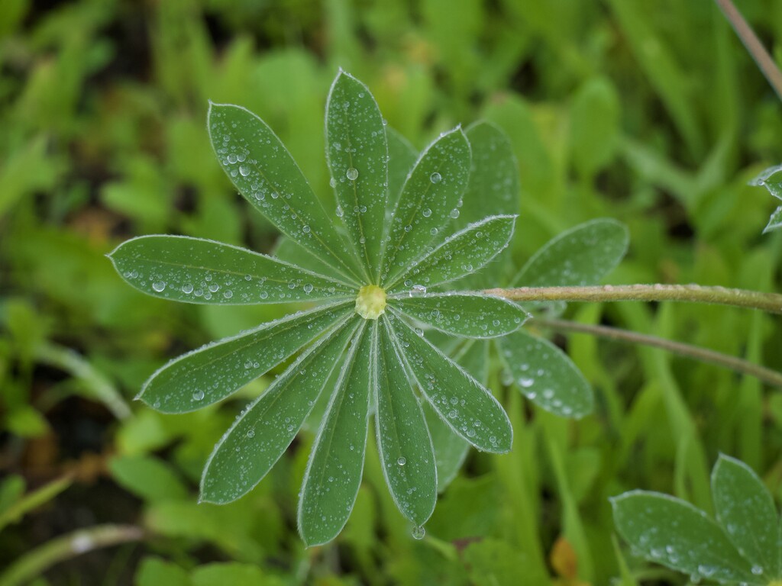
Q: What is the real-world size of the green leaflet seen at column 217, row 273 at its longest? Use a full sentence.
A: The maximum extent of the green leaflet seen at column 217, row 273 is roughly 0.039 meters.
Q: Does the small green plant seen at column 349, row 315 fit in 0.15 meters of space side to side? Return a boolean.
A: true
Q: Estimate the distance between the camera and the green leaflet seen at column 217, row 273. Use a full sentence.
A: The camera depth at the green leaflet seen at column 217, row 273 is 0.175 meters.
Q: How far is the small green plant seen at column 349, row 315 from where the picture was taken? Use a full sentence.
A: Measured from the camera, the small green plant seen at column 349, row 315 is 0.182 meters away.
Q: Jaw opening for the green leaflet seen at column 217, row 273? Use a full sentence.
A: The green leaflet seen at column 217, row 273 measures 0.009 meters across.
